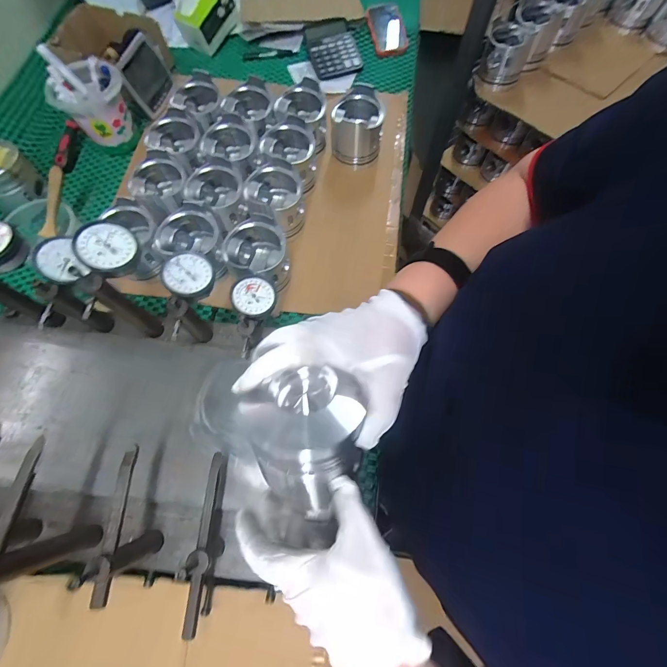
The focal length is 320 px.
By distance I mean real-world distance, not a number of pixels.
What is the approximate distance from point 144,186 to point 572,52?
50.12 inches

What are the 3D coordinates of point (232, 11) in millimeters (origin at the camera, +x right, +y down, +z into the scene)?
(-273, -869, 866)

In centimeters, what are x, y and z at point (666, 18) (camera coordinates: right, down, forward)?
(99.0, -93.7, 95.4)

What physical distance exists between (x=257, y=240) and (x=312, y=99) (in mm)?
360

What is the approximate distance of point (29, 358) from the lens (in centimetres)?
40.1

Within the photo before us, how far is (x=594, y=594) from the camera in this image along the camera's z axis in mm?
232

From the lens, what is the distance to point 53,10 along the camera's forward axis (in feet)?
2.532

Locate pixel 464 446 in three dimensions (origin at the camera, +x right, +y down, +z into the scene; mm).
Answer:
(126, 108, 307)

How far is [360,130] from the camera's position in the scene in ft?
2.054

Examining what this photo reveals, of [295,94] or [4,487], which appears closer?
[4,487]

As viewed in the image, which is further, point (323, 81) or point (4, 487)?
point (323, 81)

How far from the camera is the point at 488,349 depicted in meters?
0.306

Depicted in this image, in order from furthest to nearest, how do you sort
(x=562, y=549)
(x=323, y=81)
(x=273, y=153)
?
(x=323, y=81) > (x=273, y=153) > (x=562, y=549)

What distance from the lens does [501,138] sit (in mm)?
985

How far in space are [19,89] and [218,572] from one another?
98.8cm

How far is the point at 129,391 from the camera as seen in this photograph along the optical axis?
402 mm

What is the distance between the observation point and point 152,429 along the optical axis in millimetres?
384

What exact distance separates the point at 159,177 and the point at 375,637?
0.766m

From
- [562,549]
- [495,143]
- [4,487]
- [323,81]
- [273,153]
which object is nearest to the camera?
[562,549]

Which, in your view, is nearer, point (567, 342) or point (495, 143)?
point (567, 342)

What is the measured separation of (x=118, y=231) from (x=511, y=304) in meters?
0.386

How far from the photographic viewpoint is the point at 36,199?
65.9 cm

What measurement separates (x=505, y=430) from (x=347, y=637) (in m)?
0.206
